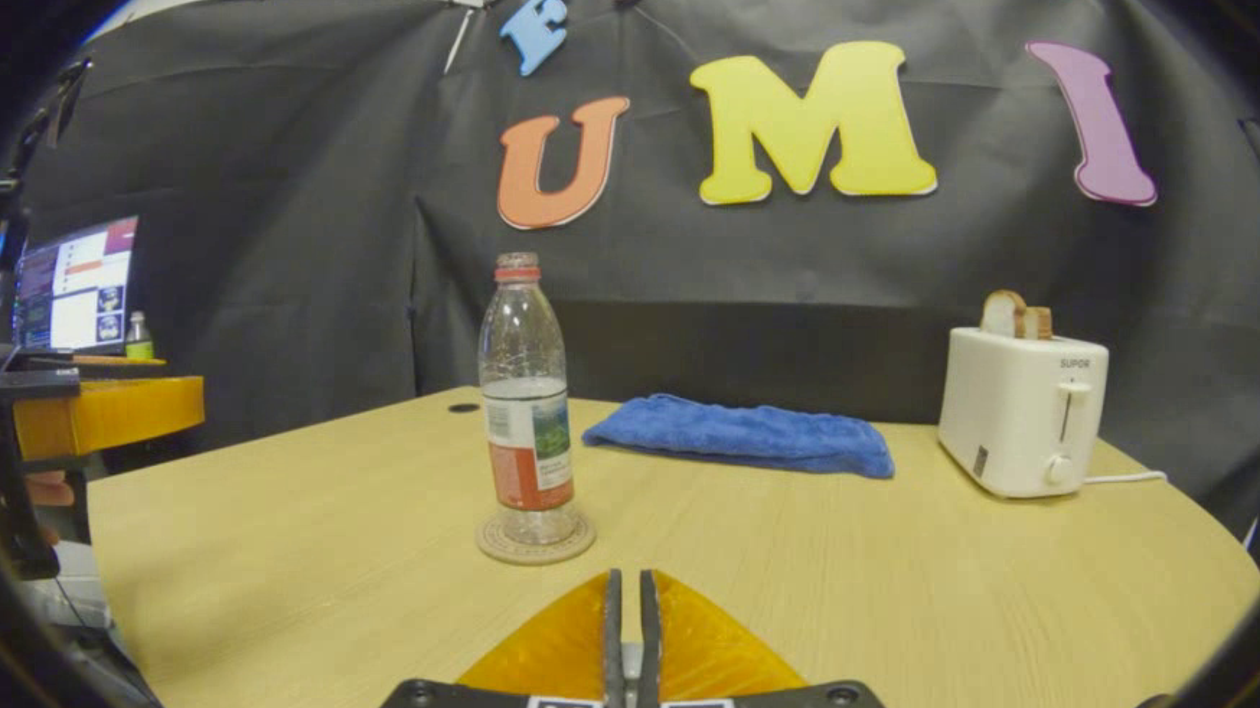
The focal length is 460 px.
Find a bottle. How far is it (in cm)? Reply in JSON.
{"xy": [522, 339], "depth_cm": 27.5}
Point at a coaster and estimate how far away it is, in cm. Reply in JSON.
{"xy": [502, 548], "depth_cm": 29.8}
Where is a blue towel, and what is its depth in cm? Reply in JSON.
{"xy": [766, 437], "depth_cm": 50.5}
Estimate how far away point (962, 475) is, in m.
0.392
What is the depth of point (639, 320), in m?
0.748
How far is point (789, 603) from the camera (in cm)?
23.3
